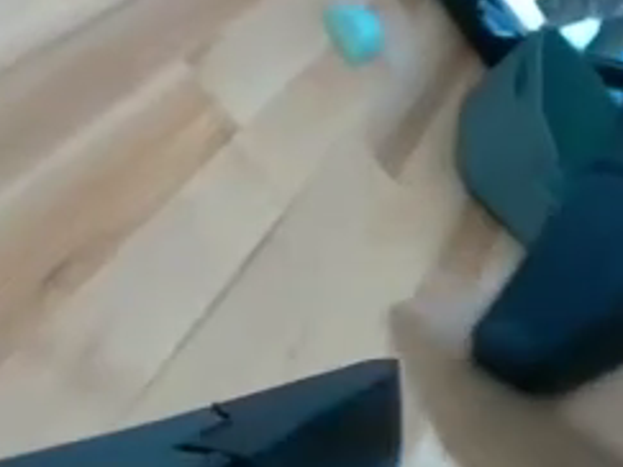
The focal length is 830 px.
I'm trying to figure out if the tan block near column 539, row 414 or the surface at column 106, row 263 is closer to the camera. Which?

tan block near column 539, row 414

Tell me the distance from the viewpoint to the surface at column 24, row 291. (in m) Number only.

0.326

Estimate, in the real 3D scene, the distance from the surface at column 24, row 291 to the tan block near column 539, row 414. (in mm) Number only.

267

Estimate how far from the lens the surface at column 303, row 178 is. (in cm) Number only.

46.2

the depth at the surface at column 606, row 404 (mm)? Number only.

89

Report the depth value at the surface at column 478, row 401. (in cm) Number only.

9.6

